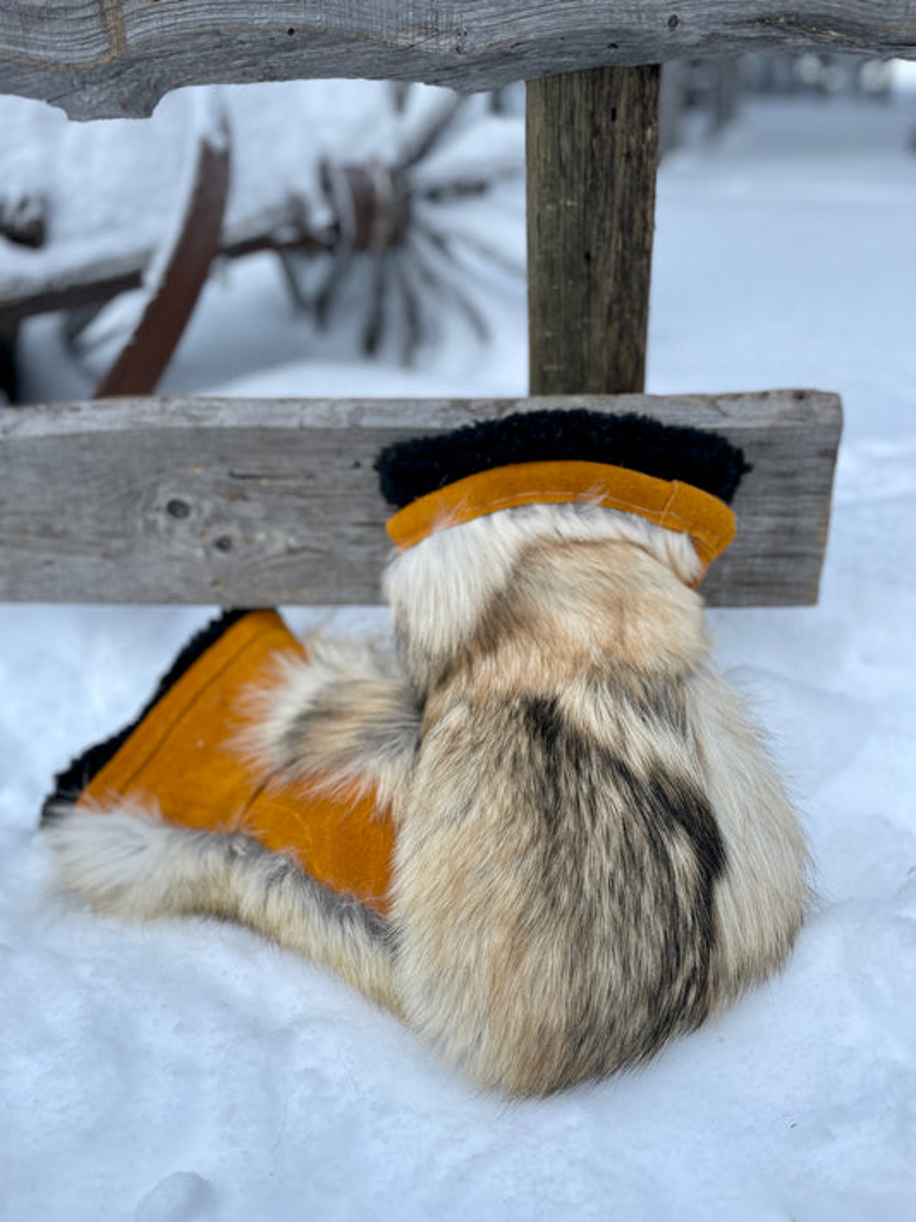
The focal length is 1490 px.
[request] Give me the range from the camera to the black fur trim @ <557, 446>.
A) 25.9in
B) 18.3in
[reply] A
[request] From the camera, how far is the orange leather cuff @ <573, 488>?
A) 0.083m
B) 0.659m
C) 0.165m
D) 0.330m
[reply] B
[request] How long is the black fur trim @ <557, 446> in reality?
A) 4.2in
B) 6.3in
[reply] B
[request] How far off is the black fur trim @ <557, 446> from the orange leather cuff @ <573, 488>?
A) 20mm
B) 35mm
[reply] A
